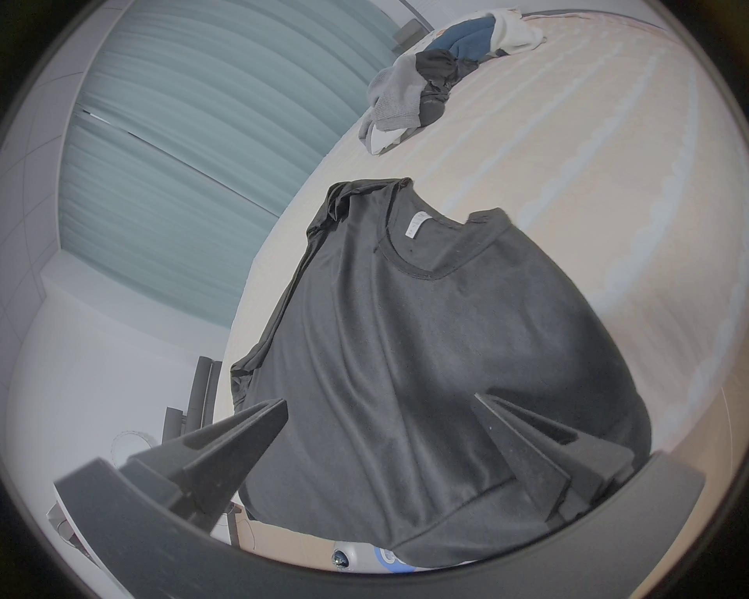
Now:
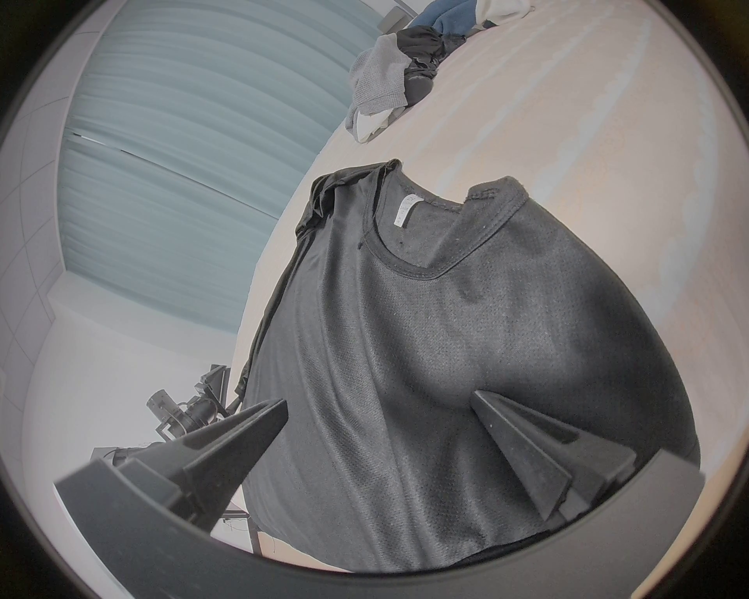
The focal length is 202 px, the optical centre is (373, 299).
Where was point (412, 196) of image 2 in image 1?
[422, 213]
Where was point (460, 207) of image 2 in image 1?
[461, 227]
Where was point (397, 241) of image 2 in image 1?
[407, 249]
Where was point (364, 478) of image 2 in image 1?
[375, 442]
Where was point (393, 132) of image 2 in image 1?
[405, 149]
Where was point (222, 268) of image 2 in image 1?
[219, 261]
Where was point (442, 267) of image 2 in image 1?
[444, 271]
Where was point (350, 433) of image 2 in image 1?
[362, 404]
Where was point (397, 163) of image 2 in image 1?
[409, 181]
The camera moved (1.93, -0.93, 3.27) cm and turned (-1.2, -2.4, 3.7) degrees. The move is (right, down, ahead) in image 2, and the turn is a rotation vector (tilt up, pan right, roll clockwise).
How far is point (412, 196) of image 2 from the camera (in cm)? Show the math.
In image 1: (422, 213)
Lens distortion: too large to triangulate
Estimated depth ≈ 16.1 cm
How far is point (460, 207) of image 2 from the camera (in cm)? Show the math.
In image 1: (461, 227)
Lens distortion: too large to triangulate
Estimated depth ≈ 12.0 cm
